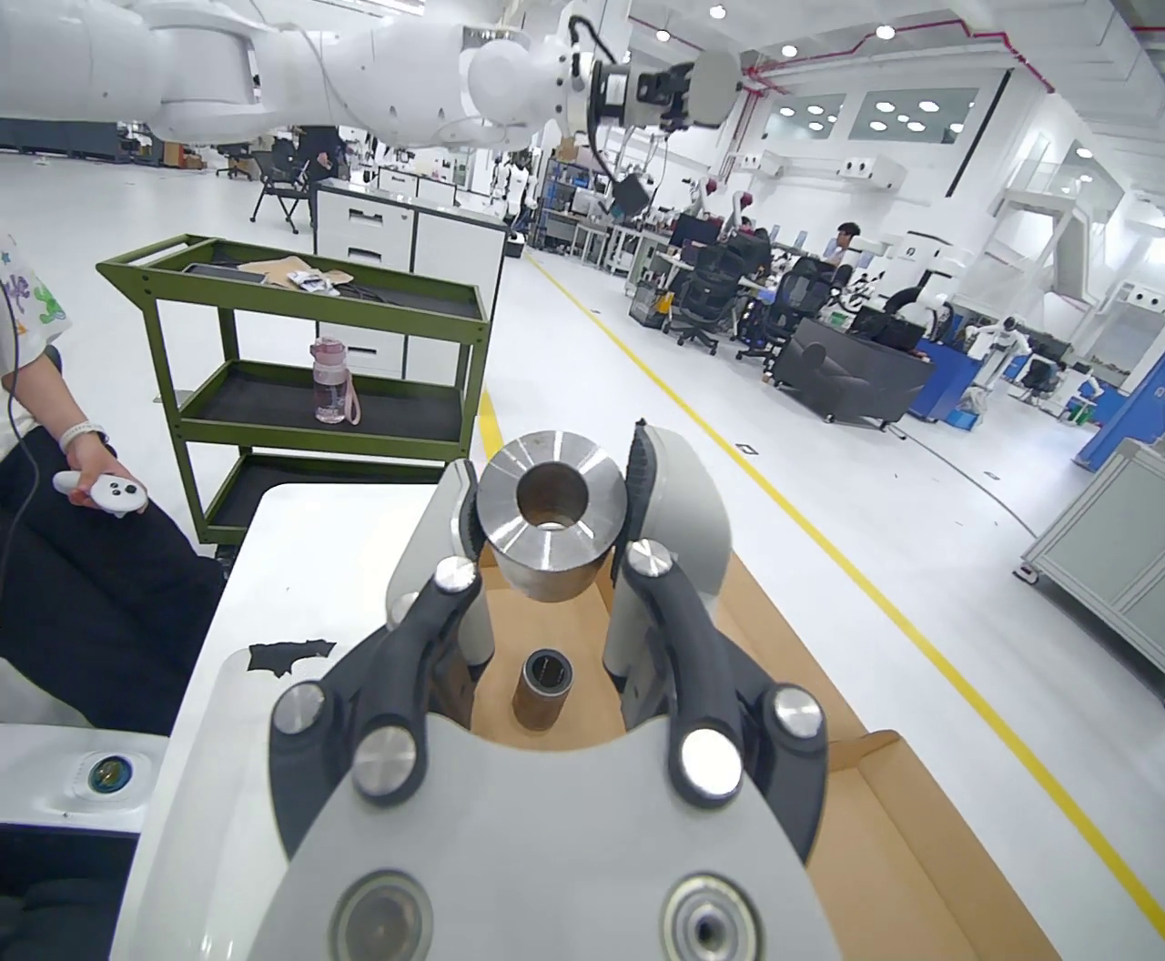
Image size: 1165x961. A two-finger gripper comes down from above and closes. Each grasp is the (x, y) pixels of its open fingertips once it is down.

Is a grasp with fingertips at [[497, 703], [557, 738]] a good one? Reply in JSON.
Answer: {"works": false, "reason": "slips"}

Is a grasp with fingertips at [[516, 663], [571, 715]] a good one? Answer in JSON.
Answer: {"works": true}

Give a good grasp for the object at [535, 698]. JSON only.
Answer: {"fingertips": [[511, 673], [576, 699]]}

